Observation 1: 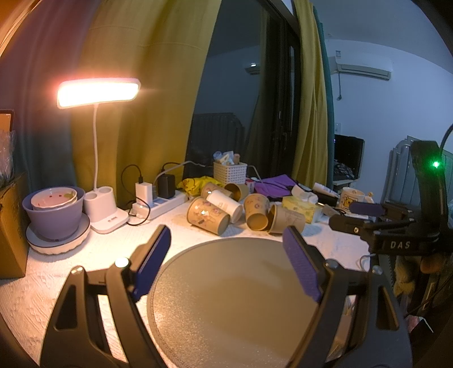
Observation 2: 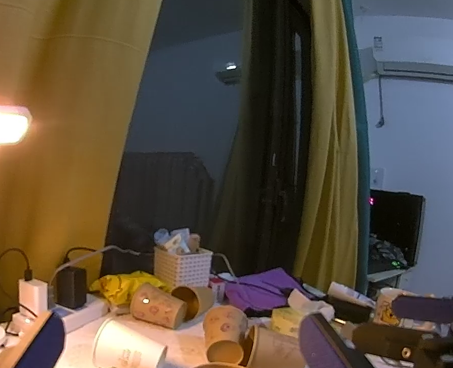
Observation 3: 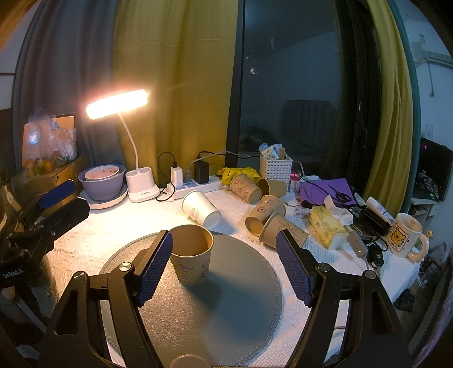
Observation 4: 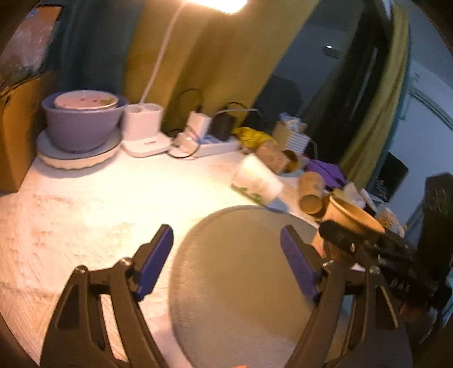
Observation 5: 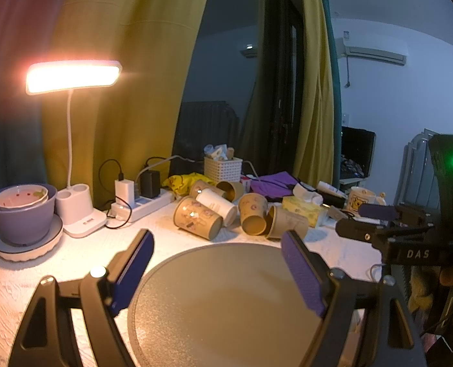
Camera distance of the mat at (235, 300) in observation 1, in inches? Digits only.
8.0
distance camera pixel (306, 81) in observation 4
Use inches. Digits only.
33.6
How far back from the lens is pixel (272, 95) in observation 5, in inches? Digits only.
47.1
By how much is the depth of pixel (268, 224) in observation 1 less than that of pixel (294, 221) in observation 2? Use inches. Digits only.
34.8
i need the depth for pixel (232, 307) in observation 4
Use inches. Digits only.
5.5
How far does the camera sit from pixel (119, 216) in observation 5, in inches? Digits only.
15.7
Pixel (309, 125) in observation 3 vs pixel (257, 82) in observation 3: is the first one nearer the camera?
No.
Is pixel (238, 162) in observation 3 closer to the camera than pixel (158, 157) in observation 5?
No.
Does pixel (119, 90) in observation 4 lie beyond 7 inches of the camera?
Yes.
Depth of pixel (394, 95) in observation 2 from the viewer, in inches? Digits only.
81.4
